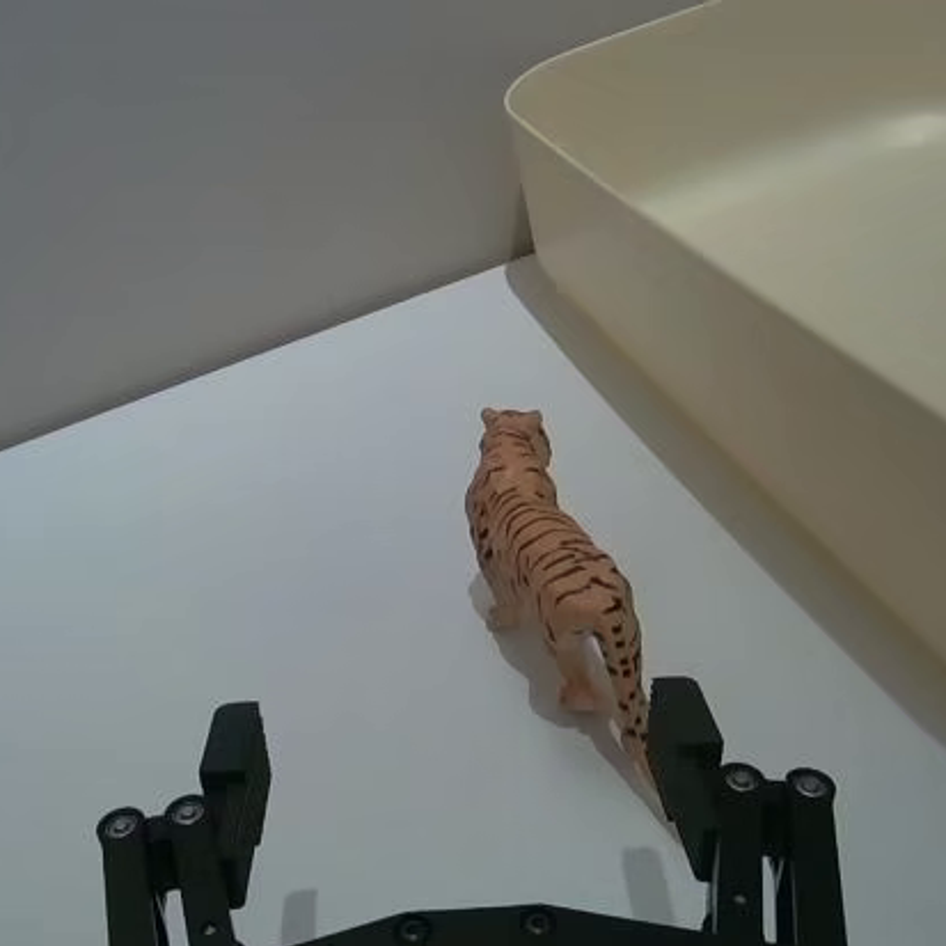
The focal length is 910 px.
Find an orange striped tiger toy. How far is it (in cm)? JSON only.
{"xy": [548, 576], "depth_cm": 21.8}
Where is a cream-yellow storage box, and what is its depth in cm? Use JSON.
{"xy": [777, 413], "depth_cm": 24.3}
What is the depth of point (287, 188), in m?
0.376
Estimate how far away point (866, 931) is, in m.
0.196
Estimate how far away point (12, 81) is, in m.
0.316
